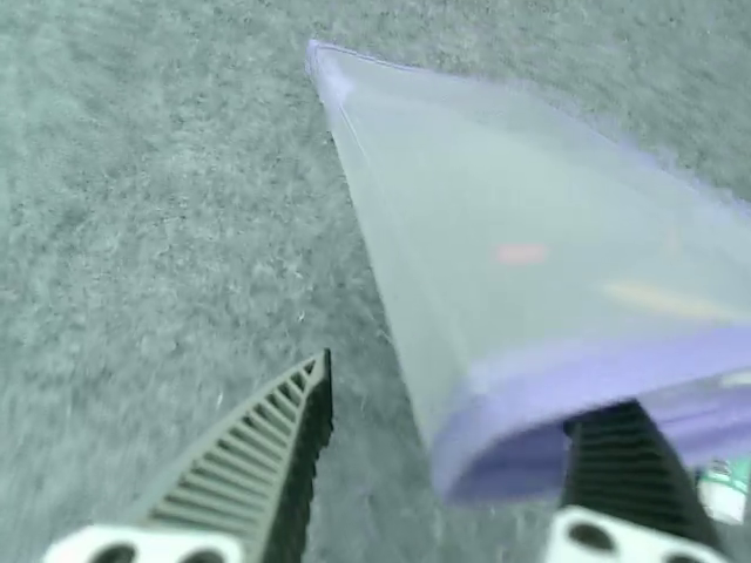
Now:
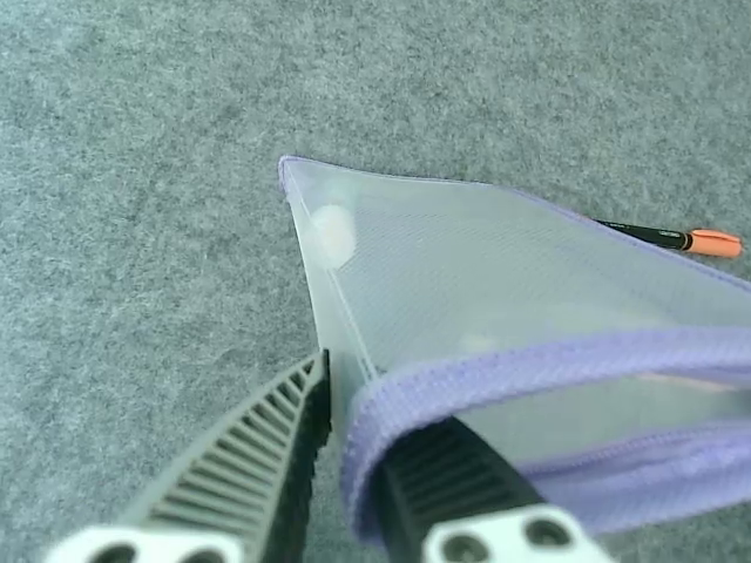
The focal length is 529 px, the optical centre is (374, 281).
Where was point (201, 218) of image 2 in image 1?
[55, 360]
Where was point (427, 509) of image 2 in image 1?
on the gripper
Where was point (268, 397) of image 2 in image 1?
on the gripper
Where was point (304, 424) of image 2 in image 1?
on the gripper
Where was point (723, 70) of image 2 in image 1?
[641, 48]
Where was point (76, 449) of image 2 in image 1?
out of view
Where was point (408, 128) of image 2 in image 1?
[305, 186]
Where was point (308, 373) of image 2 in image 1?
on the gripper
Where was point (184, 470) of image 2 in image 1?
on the gripper
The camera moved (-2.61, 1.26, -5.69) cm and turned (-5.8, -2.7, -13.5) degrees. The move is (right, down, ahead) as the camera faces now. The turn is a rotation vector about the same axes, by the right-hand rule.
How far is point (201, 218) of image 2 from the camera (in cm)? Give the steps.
Same point in image 1: (55, 360)
Lens distortion: small
Corrected for the turn = (55, 360) rotated by (5.8, 2.7, 13.5) degrees = (86, 234)
Shift in x = 86 - 201 = -115 px
Pixels from centre = 86 - 374 = -288 px
Depth = (focal length · move right - pixels from centre · move ahead) / shift = (529 · (-2.61) - (-288) · (-5.69)) / (-115) = (-1380.69 - 1638.72) / (-115) = -3019.41 / (-115) = 26.3 cm
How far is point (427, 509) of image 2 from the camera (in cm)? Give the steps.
Same point in image 1: it moves with the camera, so can't triangulate
Depth by eye ≈ 8.3 cm
